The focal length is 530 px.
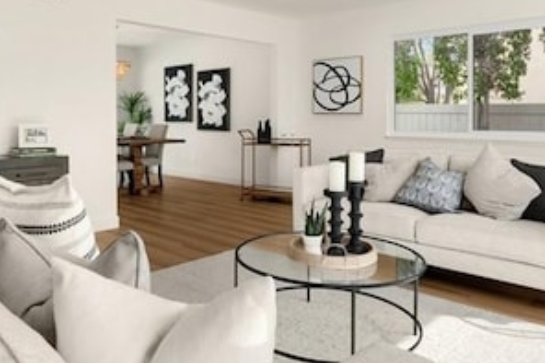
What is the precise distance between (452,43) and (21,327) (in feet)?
19.3

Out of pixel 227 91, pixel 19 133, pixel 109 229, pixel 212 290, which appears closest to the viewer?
pixel 212 290

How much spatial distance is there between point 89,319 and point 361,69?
610 centimetres

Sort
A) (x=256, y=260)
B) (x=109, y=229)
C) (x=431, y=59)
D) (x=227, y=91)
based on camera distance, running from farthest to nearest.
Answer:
(x=227, y=91) → (x=431, y=59) → (x=109, y=229) → (x=256, y=260)

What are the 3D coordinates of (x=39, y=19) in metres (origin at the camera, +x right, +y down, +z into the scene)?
(-2.02, -1.41, 4.25)

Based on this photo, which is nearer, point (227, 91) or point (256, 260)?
point (256, 260)

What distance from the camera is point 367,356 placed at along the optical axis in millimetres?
1059

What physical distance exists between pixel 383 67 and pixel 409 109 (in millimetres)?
589

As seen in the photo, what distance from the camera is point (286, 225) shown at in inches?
213

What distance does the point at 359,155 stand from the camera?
2679 mm

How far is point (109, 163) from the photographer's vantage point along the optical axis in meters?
4.92

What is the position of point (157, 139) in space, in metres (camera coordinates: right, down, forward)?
(-1.69, -0.63, 7.47)

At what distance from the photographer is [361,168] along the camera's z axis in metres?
2.70

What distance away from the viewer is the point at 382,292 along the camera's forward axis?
11.3ft

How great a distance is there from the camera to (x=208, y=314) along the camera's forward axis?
0.84 m

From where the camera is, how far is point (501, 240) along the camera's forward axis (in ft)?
11.0

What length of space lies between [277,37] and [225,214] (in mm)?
2532

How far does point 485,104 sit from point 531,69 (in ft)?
1.78

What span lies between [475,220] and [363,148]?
3.16 metres

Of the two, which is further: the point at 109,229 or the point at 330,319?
the point at 109,229

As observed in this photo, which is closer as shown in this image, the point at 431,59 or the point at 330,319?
the point at 330,319

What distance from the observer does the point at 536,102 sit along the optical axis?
5.42 meters

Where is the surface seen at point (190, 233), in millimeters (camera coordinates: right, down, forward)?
(-793, 470, 4998)
